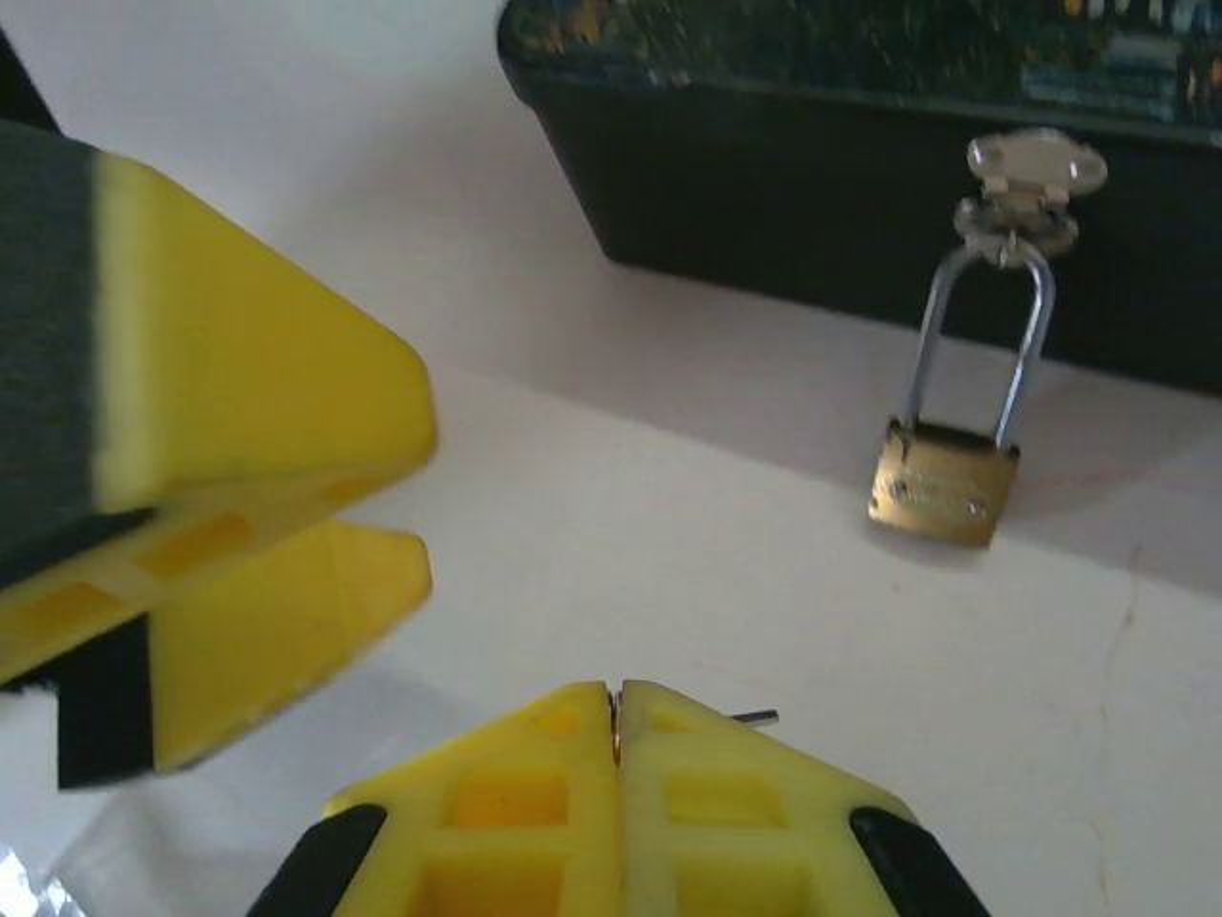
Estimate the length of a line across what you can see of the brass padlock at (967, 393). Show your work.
True span ≈ 7.1 cm
Edges: (928, 535), (1011, 235)
Span in the image = √((1011 - 928)² + (535 - 235)²) = 311 px
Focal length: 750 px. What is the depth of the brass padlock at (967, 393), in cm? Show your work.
Depth = focal length × true span / span in the image = 750 × 7.1 / 311 = 17.1 cm
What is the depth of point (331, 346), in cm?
7.8
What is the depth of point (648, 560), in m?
0.211
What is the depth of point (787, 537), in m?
0.202
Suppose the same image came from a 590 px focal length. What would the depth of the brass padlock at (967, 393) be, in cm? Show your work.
Depth = focal length × true span / span in the image = 590 × 7.1 / 311 = 13.5 cm
